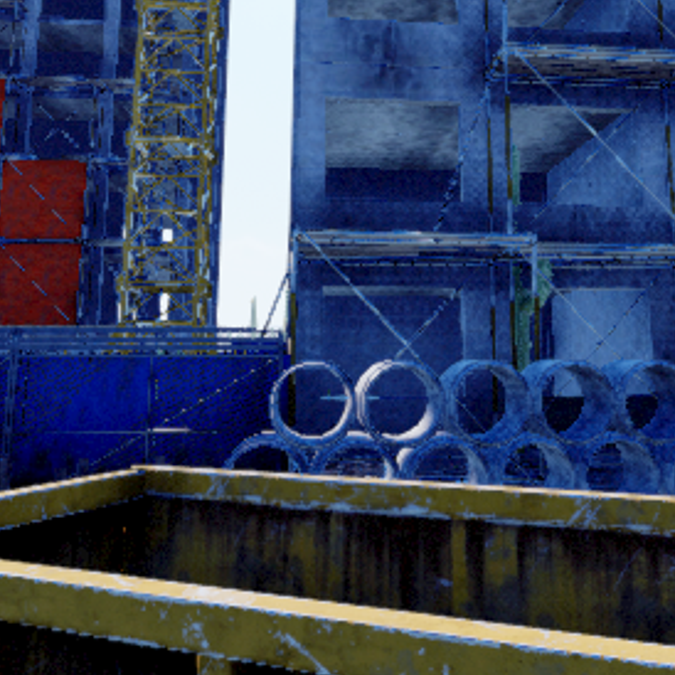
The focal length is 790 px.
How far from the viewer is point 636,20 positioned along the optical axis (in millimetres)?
16471

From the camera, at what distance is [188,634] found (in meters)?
1.92

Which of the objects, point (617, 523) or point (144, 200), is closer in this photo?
point (617, 523)

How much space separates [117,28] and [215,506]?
41303 millimetres

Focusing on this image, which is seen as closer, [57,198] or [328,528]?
[328,528]

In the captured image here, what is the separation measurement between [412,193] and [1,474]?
15605mm

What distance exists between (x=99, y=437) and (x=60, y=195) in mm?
28117

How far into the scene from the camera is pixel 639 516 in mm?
3116

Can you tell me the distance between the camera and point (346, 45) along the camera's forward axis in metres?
16.2

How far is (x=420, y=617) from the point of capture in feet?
5.74

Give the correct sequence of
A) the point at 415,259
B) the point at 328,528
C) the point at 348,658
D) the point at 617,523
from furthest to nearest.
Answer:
the point at 415,259
the point at 328,528
the point at 617,523
the point at 348,658

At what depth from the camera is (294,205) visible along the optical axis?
16.2 meters

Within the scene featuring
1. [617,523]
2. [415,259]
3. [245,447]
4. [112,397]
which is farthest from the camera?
[415,259]

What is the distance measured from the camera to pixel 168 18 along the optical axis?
4808 cm

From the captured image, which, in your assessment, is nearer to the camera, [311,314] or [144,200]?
[311,314]

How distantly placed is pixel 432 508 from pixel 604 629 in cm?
81

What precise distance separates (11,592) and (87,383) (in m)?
10.8

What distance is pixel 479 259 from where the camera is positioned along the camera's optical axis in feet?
52.3

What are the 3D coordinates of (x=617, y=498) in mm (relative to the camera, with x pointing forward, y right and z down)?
(3155, 1112, 614)

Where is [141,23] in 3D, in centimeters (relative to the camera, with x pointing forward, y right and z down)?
(2707, -685, -1117)

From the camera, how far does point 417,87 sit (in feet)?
53.2

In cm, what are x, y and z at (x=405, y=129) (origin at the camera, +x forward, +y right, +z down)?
(1991, 180, -550)

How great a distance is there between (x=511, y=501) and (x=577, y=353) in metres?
19.6
